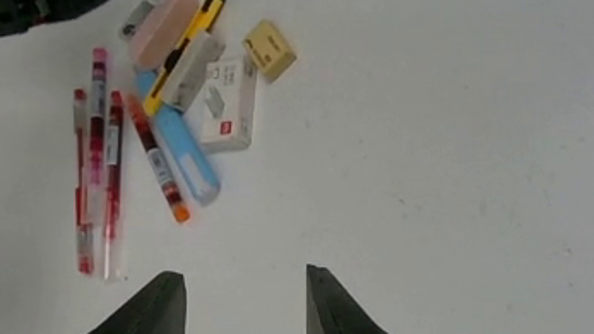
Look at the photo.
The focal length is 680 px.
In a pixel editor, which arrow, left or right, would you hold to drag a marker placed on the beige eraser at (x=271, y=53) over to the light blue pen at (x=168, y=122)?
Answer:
left
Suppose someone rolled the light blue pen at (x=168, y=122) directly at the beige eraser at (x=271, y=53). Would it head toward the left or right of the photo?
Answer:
right
